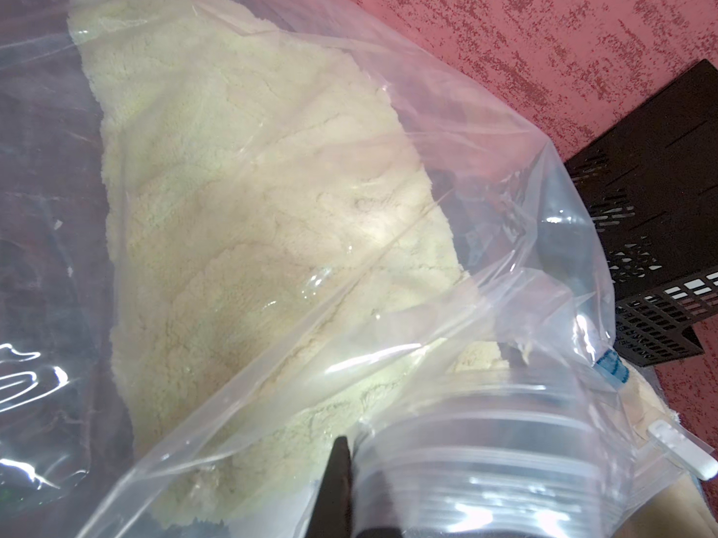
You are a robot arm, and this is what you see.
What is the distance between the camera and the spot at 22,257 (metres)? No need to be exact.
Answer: Estimated at 0.17 m.
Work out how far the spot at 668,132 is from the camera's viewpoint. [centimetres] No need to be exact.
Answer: That's 45 cm.
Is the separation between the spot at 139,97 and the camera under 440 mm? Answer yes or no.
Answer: Yes.
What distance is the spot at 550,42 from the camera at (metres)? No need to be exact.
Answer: Approximately 0.44 m.
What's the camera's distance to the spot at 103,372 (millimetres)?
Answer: Around 171 mm.
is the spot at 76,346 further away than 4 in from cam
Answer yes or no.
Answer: Yes.
